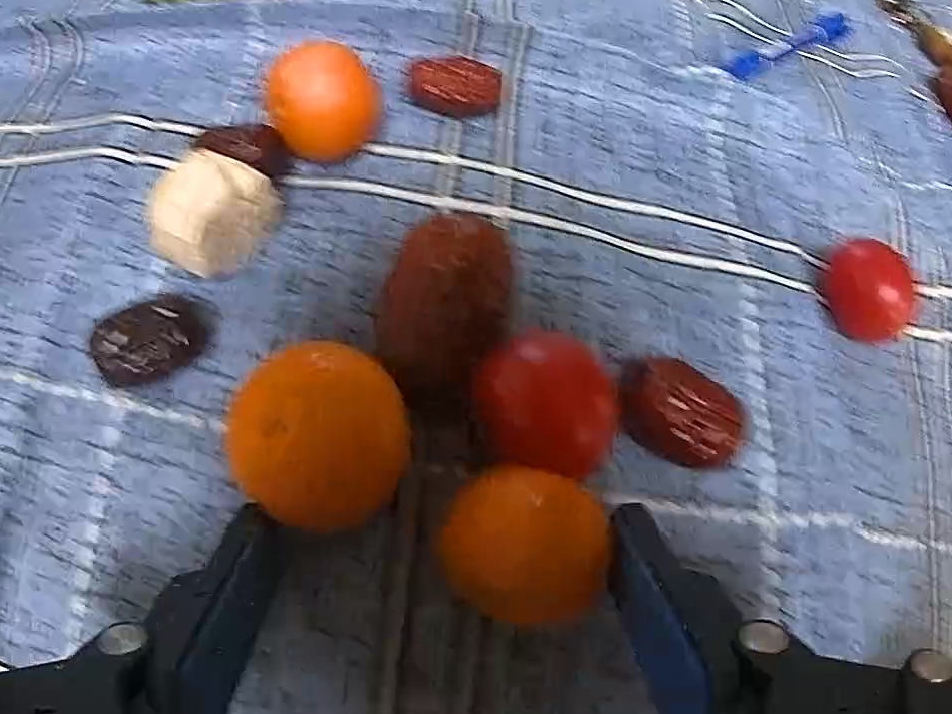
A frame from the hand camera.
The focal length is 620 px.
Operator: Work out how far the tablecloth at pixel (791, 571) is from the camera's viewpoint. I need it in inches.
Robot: 5
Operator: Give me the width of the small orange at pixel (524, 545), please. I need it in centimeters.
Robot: 3
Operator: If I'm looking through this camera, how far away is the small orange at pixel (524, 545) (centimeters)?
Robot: 10
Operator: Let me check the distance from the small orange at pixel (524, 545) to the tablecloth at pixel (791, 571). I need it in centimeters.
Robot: 8
